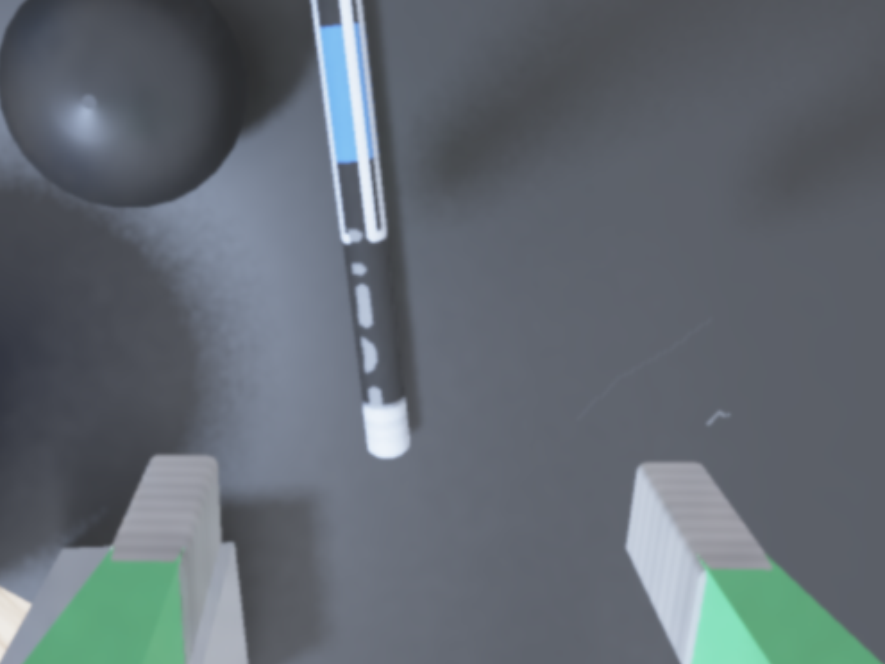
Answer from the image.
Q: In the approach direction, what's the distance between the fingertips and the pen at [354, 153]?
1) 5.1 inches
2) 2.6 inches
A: 2
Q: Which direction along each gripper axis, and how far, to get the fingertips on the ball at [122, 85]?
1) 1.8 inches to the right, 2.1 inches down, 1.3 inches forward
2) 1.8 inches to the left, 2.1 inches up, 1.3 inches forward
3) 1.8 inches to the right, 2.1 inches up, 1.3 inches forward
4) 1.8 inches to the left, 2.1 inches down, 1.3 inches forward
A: 2
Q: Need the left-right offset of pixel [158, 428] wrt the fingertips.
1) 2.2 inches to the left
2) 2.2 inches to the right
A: 1
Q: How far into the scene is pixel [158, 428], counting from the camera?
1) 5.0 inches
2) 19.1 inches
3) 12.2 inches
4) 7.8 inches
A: 4
